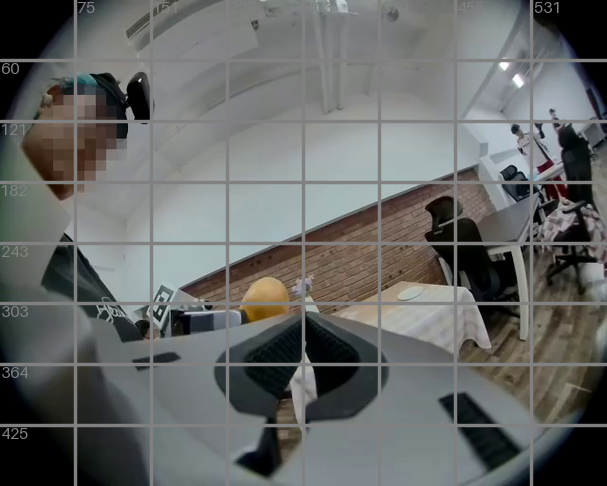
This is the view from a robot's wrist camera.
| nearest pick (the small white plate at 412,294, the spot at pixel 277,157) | small white plate at 412,294 |
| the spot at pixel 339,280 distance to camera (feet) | 4 |
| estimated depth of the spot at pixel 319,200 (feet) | 4 |
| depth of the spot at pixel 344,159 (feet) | 4 |
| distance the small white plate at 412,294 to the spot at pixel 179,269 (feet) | 7 |
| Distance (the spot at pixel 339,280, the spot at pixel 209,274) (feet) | 4 |
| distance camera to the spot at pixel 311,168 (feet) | 4 |
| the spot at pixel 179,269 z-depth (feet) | 4 |
